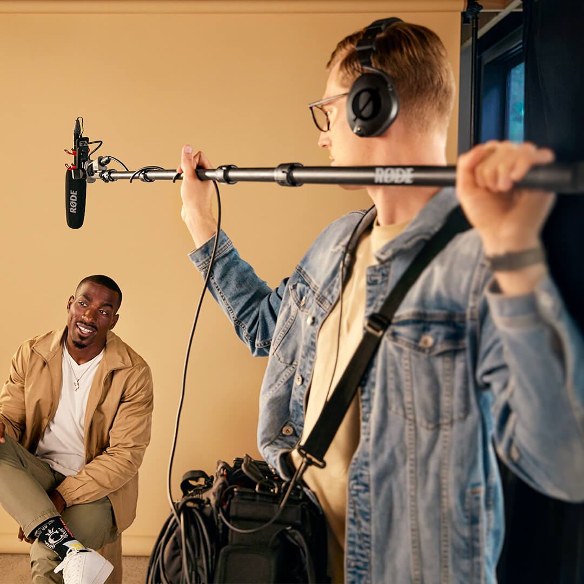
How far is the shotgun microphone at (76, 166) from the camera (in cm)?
156.1
